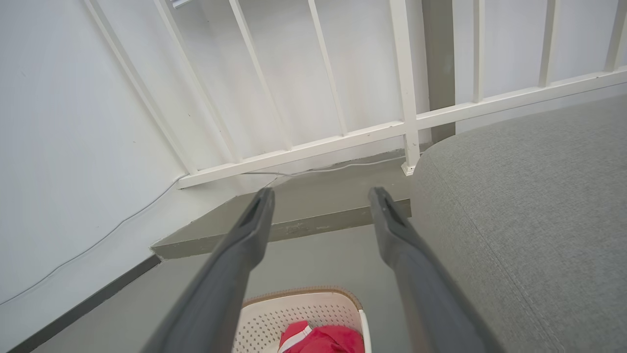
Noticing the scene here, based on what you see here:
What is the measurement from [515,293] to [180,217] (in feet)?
3.301

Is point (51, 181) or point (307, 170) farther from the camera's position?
point (307, 170)

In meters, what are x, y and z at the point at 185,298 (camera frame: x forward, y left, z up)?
(0.059, 0.032, -0.031)

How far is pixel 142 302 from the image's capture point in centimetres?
76.1

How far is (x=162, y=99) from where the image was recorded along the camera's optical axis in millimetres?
799

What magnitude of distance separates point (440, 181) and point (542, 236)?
154 mm

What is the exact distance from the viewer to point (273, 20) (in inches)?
32.48

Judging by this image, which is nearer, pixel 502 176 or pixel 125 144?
pixel 502 176

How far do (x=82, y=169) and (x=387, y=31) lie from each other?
1080 mm

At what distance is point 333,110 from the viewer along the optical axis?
3.160 feet

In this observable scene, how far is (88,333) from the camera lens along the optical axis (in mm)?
709

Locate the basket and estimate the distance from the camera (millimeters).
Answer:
(298, 308), 471 millimeters

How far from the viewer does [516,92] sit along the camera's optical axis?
2.186 ft

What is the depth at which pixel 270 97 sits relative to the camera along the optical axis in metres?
0.724

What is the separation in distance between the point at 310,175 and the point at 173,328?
0.947 meters

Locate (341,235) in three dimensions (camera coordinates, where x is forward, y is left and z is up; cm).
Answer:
(74.8, -8.5, -18.6)

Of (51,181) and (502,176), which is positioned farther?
(51,181)

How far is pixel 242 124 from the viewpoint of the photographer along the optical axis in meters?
1.014
